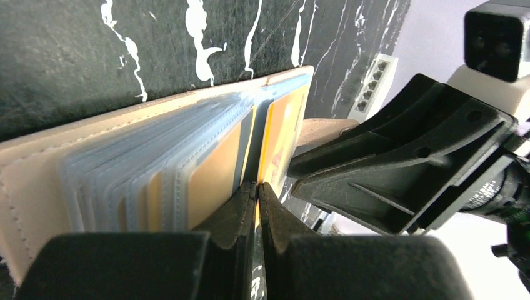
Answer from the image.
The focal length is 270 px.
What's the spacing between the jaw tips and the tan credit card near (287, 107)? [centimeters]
About 5 cm
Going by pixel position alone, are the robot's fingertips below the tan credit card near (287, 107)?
Yes
